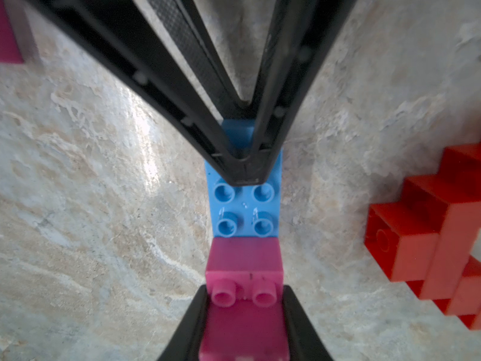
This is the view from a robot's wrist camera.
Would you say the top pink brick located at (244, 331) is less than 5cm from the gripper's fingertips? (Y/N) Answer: Y
